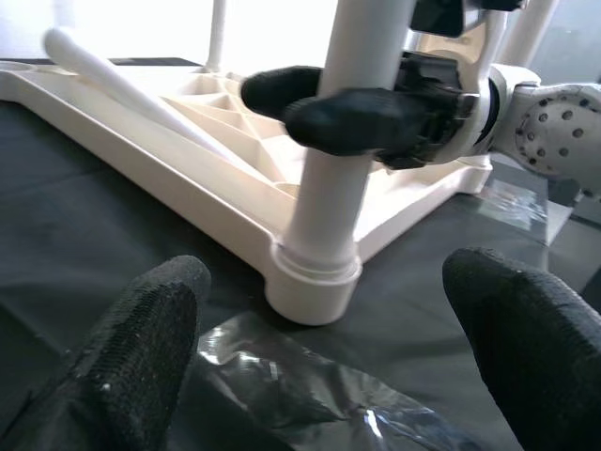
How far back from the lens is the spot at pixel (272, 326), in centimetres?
24 centimetres
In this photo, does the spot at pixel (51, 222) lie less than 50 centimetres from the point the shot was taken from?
Yep
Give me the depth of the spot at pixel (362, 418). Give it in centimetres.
20 centimetres
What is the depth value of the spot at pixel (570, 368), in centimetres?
6 centimetres
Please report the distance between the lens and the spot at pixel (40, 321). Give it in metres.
0.21 metres
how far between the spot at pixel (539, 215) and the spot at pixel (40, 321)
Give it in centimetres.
53 centimetres
